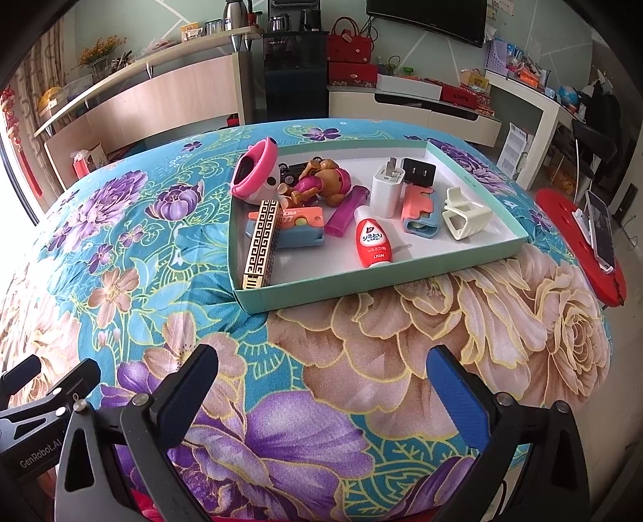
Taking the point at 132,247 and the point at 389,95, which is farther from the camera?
the point at 389,95

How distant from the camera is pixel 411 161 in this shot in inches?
9.43

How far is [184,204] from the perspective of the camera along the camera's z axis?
0.275m

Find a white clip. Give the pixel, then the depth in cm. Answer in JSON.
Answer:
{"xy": [466, 219], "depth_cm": 20.1}

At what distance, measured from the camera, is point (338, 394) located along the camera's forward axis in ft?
0.470

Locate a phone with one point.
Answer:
(599,225)

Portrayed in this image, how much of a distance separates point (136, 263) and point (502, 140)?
2.291m

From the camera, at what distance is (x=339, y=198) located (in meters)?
0.246

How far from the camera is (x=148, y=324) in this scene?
0.553 ft

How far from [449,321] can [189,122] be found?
1.686 metres

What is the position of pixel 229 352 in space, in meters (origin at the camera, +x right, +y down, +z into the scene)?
(-0.064, 0.054, 0.160)

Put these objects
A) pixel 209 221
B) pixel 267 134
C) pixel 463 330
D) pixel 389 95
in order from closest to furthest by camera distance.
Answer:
pixel 463 330
pixel 209 221
pixel 267 134
pixel 389 95

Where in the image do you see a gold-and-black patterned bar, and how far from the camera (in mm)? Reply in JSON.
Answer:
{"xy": [261, 245], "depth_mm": 179}

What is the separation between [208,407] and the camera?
0.134 meters

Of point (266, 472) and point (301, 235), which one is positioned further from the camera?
point (301, 235)

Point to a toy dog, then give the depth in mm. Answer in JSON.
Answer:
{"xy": [322, 183], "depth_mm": 231}

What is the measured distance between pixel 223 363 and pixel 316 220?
138mm

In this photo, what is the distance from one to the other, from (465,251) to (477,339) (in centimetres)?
7.3

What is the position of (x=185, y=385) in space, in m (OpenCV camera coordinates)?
(-0.050, 0.040, 0.075)

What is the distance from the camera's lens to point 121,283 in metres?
0.194

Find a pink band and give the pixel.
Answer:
(255,171)

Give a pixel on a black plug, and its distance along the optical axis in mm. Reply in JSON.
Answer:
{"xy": [419, 172], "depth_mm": 240}

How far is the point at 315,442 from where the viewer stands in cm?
12.4
